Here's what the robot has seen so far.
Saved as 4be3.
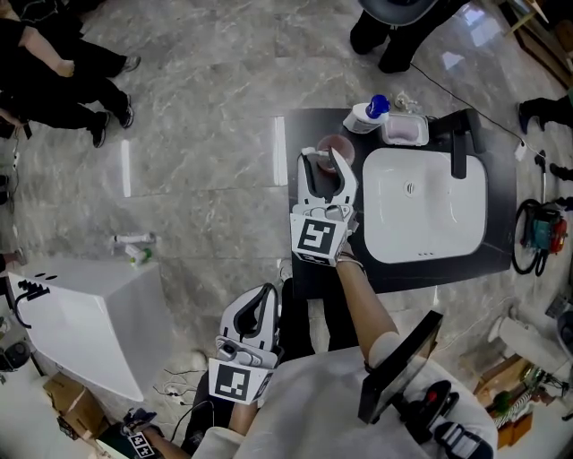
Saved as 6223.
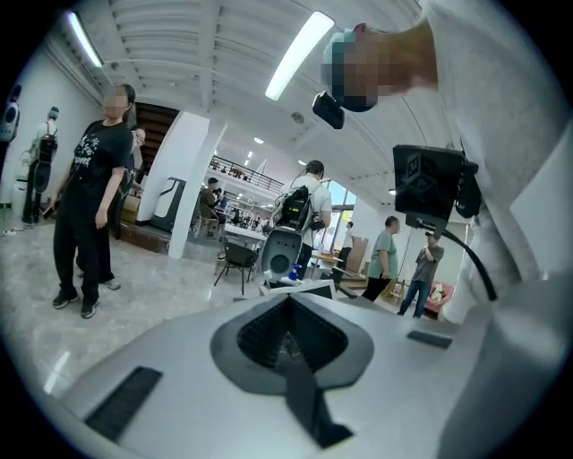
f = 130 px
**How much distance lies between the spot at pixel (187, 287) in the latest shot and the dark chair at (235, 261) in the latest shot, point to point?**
2.1 ft.

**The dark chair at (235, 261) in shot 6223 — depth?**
5.3 ft.

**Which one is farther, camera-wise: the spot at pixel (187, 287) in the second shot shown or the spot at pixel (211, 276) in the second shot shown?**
The spot at pixel (211, 276) in the second shot shown.

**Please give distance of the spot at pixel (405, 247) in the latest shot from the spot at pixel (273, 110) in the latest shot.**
13.0 ft.

